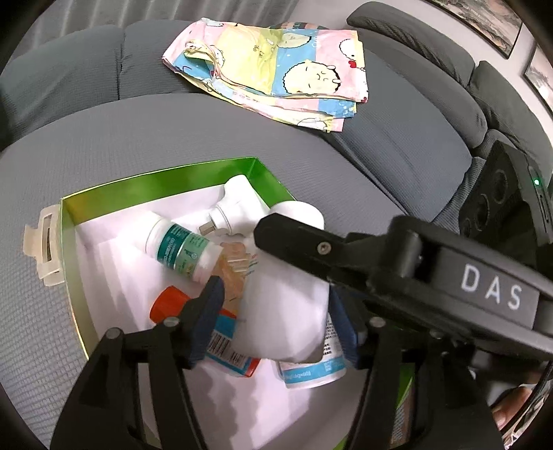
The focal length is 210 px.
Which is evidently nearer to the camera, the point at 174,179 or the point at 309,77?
the point at 174,179

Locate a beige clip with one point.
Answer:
(44, 249)

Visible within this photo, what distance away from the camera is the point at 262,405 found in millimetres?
133

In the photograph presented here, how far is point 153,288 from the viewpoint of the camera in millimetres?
161

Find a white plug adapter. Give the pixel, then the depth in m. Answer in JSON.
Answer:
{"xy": [238, 208], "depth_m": 0.205}

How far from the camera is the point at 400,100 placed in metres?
0.46

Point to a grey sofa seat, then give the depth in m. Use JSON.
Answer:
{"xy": [138, 131], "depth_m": 0.285}

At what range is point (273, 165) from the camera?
37.2cm

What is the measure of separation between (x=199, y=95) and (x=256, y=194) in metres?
0.42

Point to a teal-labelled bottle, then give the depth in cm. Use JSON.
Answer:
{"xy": [176, 245], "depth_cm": 15.7}

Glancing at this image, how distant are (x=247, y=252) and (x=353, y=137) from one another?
18.08 inches

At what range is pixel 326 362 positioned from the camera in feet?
0.42

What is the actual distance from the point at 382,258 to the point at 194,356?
0.241ft

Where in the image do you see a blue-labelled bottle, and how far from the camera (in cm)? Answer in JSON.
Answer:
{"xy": [311, 370], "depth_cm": 12.6}

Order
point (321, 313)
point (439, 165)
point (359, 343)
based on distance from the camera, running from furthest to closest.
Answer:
point (439, 165)
point (321, 313)
point (359, 343)

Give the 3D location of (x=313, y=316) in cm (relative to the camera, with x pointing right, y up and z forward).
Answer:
(1.6, -4.0, 8.9)

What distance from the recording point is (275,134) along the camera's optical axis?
1.522ft

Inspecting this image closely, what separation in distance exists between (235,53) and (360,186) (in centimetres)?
51.4

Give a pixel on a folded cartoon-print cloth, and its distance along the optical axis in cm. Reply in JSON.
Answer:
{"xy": [277, 69], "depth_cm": 51.3}

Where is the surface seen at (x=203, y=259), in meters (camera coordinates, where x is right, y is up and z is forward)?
(-0.059, -0.026, 0.161)

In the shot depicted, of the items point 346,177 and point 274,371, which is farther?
point 346,177

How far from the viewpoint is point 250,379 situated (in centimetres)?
14.6

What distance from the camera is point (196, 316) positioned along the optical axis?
7.8 centimetres
